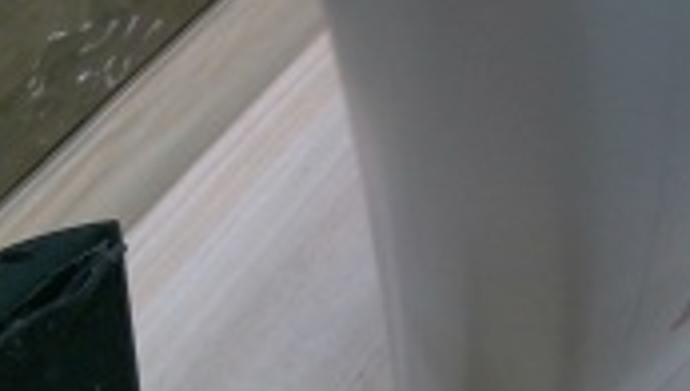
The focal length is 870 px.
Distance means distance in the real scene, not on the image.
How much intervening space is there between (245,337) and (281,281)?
0.057 ft

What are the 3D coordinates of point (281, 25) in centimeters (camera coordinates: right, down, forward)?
(-1.9, -5.4, 28.3)

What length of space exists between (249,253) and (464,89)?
166 mm

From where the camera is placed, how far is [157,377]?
0.22m

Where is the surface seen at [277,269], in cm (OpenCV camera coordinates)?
(-1.7, 2.0, 23.4)

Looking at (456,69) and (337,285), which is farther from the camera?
(337,285)

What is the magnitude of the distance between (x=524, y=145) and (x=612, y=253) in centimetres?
2.1

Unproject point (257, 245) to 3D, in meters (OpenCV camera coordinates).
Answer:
(-0.022, 0.014, 0.239)

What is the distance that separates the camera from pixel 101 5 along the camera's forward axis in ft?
0.82

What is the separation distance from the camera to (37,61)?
24.2 cm

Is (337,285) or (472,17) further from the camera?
(337,285)

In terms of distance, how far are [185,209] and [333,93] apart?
0.06 metres

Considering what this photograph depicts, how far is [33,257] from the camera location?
0.09 m

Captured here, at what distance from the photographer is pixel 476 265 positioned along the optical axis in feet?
0.33

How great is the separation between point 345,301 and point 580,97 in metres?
0.16

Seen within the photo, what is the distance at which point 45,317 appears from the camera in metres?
0.08

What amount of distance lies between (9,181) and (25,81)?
0.099 ft

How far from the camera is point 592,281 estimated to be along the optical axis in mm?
98

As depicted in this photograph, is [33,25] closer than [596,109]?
No

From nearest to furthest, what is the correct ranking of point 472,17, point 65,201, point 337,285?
point 472,17
point 337,285
point 65,201

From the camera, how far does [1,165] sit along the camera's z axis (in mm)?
249

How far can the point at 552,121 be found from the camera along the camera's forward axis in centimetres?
7.7

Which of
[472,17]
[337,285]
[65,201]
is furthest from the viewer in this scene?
[65,201]
